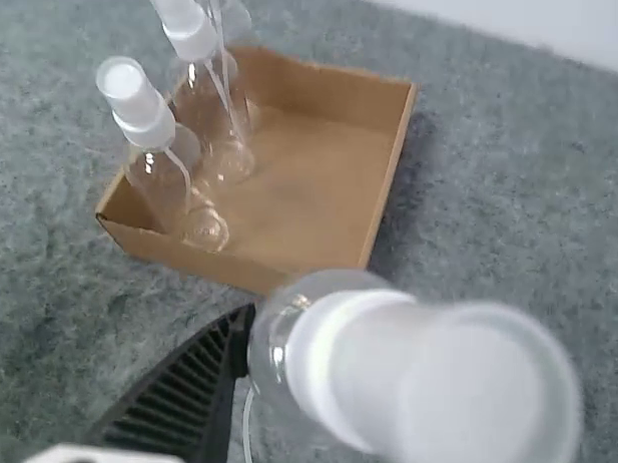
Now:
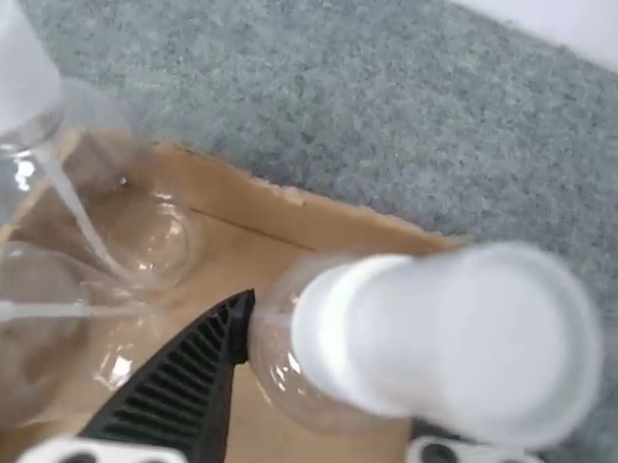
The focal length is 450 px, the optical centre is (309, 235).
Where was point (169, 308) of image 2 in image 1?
[253, 153]
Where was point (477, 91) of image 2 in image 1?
[416, 54]
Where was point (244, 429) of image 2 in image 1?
[296, 203]
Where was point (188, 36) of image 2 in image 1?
[253, 36]
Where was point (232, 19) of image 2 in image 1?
[277, 28]
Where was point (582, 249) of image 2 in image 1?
[477, 121]
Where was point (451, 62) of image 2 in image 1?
[401, 42]
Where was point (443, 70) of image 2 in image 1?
[397, 46]
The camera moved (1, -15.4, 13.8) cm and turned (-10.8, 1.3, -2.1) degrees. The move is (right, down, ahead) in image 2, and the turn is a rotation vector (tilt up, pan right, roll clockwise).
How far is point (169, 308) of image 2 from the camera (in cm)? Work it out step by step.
In image 1: (253, 153)
Lens distortion: small
With the camera's turn undone = (253, 153) rotated by (10.8, -1.3, 2.1) degrees = (244, 58)
Parallax in y = 58 - 308 = -250 px
Pixels from centre = 58 - 235 = -177 px
Depth = (focal length * move down - pixels from centre * move ahead) / parallax = (450 * (-15.4) - (-177) * 13.8) / (-250) = (-6930 - (-2442.6)) / (-250) = -4487.4 / (-250) = 17.9 cm
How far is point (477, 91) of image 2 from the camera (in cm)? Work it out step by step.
In image 1: (416, 54)
Lens distortion: small
With the camera's turn undone = (416, 54) rotated by (10.8, -1.3, 2.1) degrees = (424, -48)
Parallax in y = -48 - 91 = -139 px
Pixels from centre = -48 - 235 = -283 px
Depth = (focal length * move down - pixels from centre * move ahead) / parallax = (450 * (-15.4) - (-283) * 13.8) / (-139) = (-6930 - (-3905.4)) / (-139) = -3024.6 / (-139) = 21.8 cm
